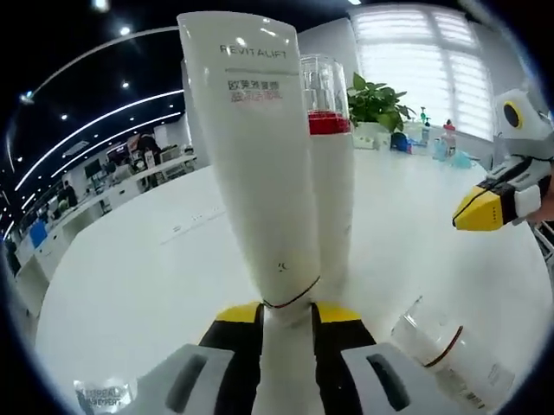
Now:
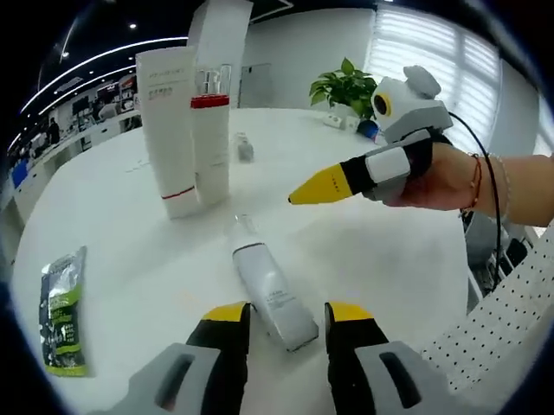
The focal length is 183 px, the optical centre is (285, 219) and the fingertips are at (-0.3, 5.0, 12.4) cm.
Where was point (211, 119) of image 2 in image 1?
[334, 156]
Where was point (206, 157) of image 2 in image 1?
[332, 222]
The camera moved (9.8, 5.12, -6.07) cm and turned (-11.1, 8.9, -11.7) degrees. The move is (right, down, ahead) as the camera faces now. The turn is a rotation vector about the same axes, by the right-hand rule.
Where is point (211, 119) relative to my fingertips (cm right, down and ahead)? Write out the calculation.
Same point in image 1: (334, 156)
Lens distortion: too large to triangulate
Estimated depth ≈ 15.5 cm
Right of the camera ≈ -7.5 cm
Down from the camera ≈ -10.1 cm
Offset = (right, down, depth) - fingertips = (-7.5, -10.1, 15.5) - (-0.3, 5.0, 12.4) = (-7.2, -15.1, 3.1) cm
Between the fingers? no
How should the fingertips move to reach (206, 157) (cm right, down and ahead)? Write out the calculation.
Same point in image 1: (332, 222)
Lens distortion: too large to triangulate
Estimated depth ≈ 17.9 cm
Right of the camera ≈ -8.6 cm
Down from the camera ≈ -6.7 cm
Offset = (right, down, depth) - fingertips = (-8.6, -6.7, 17.9) - (-0.3, 5.0, 12.4) = (-8.3, -11.7, 5.5) cm
Between the fingers? no
